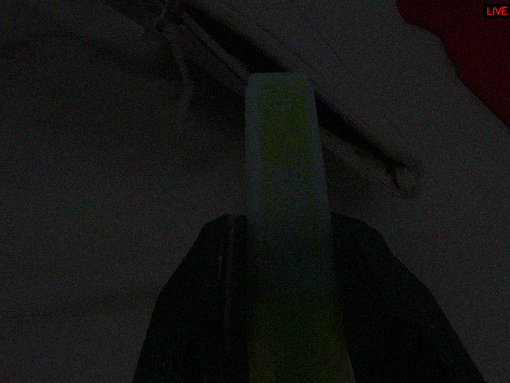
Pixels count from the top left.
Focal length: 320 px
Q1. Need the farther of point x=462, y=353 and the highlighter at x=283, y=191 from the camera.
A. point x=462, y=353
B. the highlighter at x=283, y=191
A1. B

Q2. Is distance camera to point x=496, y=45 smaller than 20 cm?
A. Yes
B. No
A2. B

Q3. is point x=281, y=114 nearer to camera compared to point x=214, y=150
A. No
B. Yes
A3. B

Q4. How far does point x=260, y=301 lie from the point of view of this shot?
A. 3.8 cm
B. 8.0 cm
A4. B

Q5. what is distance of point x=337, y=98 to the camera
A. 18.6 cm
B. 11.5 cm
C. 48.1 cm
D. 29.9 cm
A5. B

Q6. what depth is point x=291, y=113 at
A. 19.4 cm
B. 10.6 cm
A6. B

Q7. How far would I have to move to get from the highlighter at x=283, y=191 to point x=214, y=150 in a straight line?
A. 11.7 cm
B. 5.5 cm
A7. A

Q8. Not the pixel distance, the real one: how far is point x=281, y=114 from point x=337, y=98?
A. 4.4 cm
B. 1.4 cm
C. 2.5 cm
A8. C

